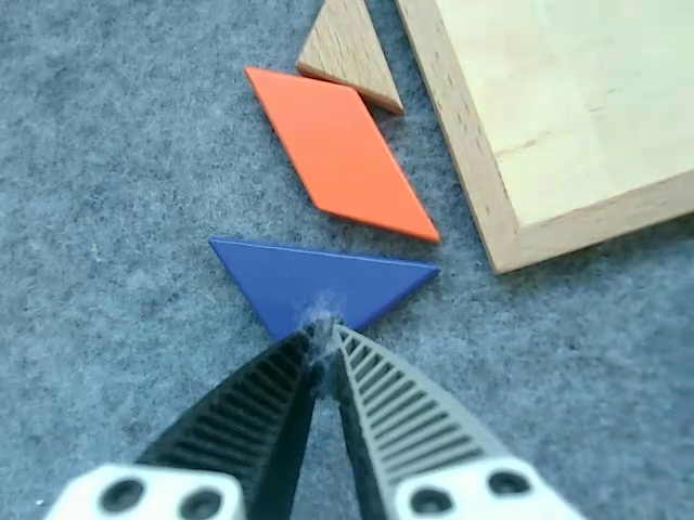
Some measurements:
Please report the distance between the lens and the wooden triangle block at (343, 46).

13.8 cm

